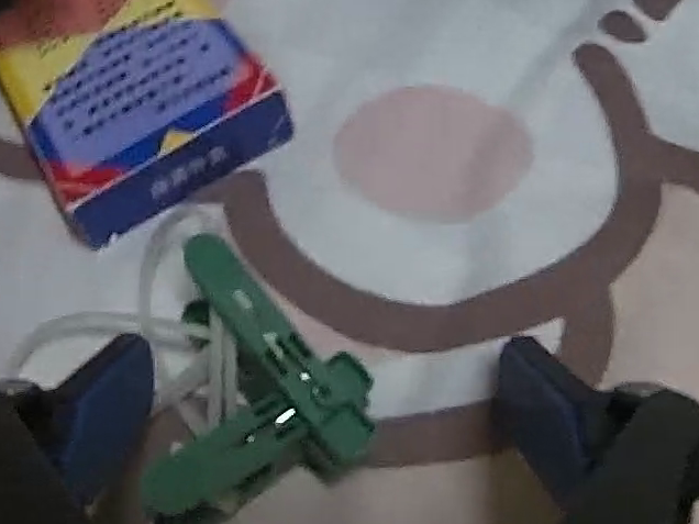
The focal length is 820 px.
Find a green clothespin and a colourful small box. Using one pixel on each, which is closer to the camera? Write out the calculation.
Green clothespin: pixel (306, 415), depth ~ 14.8 cm
Colourful small box: pixel (135, 93), depth ~ 20.0 cm
Compare the depths: 14.8 < 20.0
Closer: green clothespin
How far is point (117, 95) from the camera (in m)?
0.201
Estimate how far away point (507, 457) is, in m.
0.157
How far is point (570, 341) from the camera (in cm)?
17.0
